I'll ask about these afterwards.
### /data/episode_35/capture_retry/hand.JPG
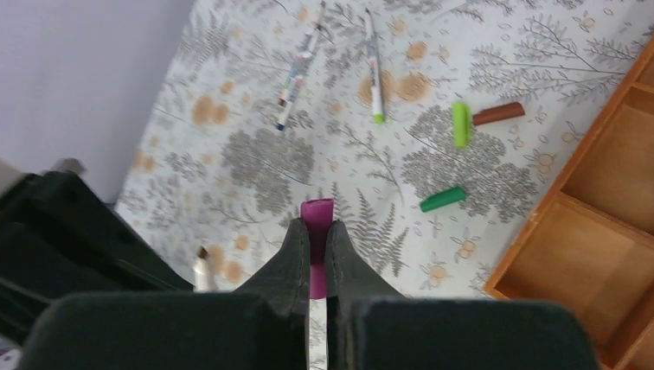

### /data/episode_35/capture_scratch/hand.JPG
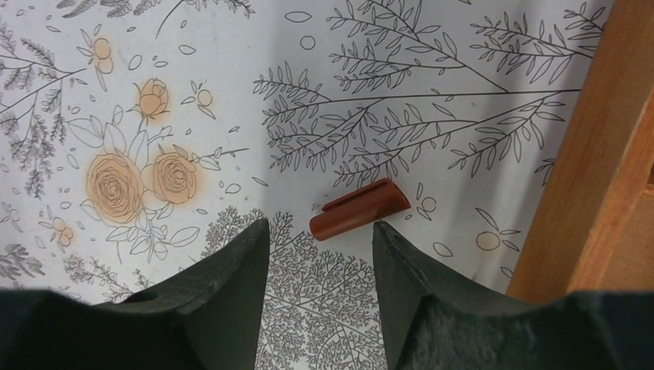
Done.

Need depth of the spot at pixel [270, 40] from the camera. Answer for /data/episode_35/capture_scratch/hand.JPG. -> About 0.159 metres.
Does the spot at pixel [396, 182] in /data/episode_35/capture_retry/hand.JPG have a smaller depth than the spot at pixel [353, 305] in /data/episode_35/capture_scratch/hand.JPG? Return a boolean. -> False
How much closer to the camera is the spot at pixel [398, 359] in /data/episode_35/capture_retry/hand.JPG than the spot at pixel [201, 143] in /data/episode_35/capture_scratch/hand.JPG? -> 0.147 metres.
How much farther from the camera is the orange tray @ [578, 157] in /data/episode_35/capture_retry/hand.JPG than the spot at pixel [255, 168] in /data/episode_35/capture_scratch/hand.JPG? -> 0.087 metres.
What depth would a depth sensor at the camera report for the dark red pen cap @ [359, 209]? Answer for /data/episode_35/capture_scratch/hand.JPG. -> About 0.152 metres.
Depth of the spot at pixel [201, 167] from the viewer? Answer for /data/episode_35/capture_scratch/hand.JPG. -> About 0.181 metres.
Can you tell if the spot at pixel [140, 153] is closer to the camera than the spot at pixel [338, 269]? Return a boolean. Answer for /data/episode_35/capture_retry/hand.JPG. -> False
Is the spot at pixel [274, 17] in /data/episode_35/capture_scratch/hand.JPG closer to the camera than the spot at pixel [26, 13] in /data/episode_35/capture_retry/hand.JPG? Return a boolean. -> True
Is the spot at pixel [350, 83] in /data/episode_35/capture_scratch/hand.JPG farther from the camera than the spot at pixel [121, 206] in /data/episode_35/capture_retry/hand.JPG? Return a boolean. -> False
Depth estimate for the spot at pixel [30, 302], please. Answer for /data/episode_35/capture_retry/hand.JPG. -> About 0.165 metres.
